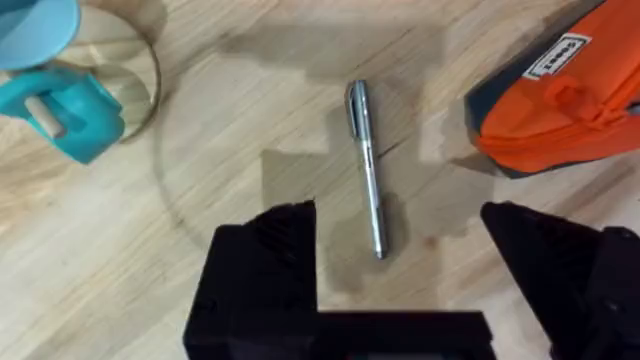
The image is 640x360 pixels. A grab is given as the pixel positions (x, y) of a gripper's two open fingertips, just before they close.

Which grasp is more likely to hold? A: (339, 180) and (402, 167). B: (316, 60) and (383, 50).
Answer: A

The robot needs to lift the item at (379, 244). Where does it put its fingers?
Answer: [[348, 176], [392, 168]]

